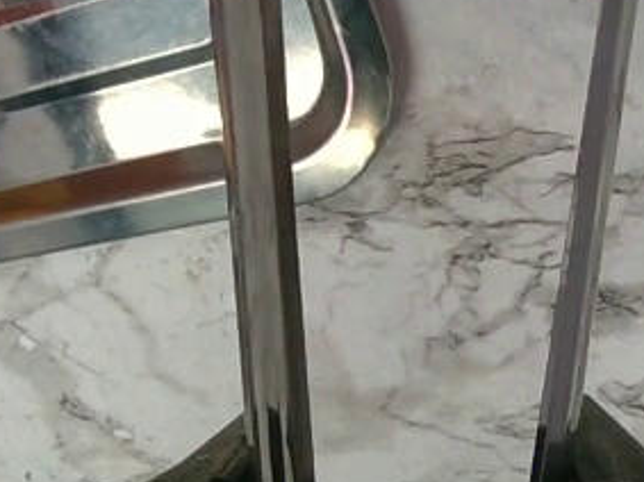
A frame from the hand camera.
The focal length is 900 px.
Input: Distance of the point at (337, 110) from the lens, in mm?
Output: 239 mm or so.
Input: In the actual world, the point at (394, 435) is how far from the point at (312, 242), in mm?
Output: About 74 mm, straight-line.
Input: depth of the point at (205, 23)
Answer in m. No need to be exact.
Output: 0.25 m or so.
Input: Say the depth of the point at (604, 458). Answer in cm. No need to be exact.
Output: Estimated at 10 cm.
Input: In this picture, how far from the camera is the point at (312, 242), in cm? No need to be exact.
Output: 27 cm, roughly.
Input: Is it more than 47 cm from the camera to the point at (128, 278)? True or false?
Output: false
